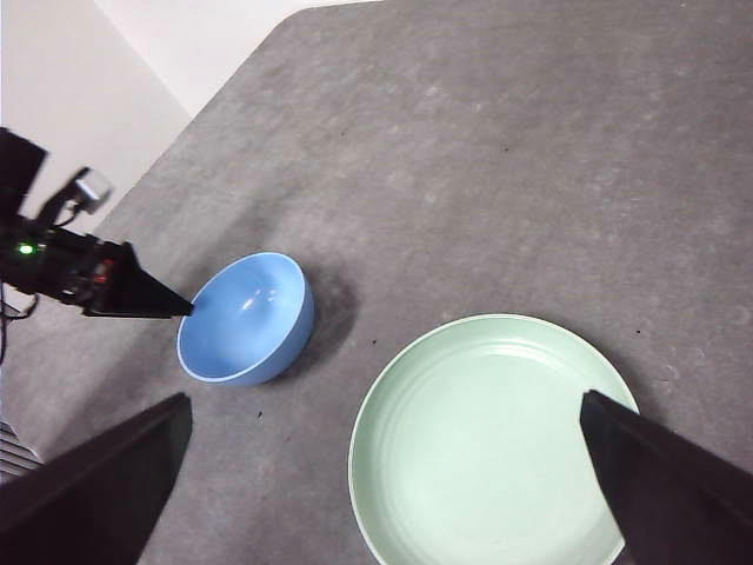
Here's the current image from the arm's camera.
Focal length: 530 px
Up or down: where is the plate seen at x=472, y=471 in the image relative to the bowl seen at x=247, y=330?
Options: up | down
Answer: down
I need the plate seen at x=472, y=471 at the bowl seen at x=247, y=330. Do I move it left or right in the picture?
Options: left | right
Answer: left
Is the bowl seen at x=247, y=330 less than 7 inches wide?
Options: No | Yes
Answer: Yes
